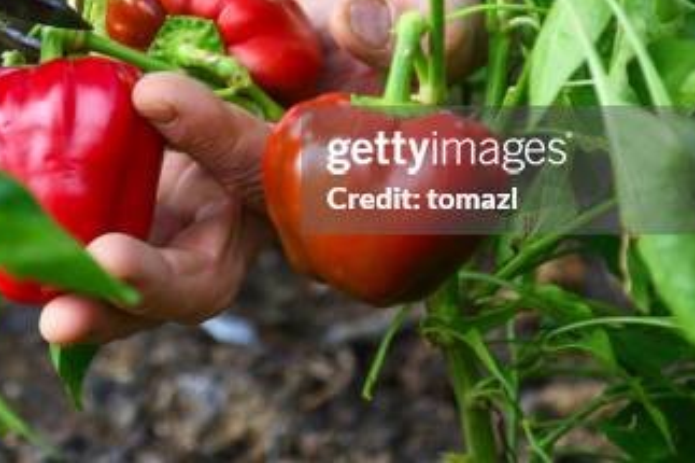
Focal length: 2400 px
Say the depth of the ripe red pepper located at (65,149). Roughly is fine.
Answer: 80 centimeters.
